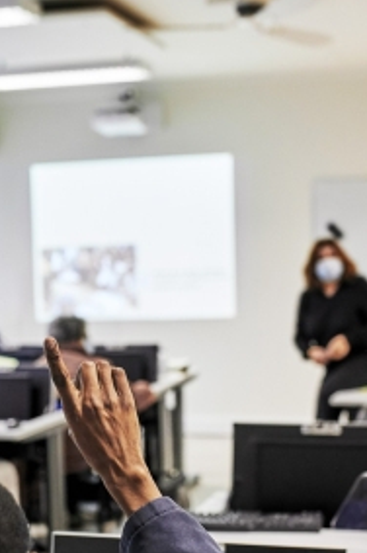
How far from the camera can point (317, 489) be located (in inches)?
125

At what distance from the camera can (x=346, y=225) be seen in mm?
9119

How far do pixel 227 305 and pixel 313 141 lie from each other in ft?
5.33

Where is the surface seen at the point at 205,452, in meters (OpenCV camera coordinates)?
(0.19, 1.45, 8.52)

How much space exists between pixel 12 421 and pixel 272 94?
16.3 ft

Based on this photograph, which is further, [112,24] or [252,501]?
[112,24]

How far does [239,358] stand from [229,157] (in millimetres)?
1797

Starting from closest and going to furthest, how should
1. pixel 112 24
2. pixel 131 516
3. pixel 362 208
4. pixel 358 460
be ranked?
pixel 131 516 → pixel 358 460 → pixel 112 24 → pixel 362 208

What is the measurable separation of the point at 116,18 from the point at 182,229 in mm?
3126

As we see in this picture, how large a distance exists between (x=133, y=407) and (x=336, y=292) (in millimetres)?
5650

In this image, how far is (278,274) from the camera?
9.27 m

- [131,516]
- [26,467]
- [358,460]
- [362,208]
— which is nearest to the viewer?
[131,516]

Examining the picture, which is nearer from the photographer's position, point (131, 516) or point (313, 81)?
point (131, 516)

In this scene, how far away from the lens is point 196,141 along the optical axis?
9433 millimetres

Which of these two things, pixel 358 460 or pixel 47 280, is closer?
pixel 358 460

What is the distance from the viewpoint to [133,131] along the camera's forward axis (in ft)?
30.2

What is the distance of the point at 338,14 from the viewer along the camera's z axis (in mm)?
6839

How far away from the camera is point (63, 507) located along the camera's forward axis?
5275 millimetres

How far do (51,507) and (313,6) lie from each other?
3.53 meters

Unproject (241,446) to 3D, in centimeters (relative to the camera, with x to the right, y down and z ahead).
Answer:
(18, 52, 317)

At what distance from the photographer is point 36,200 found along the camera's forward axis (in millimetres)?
9823

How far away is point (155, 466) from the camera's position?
6190 mm

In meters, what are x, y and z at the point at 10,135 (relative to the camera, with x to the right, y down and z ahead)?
(-1.63, -1.32, 9.85)
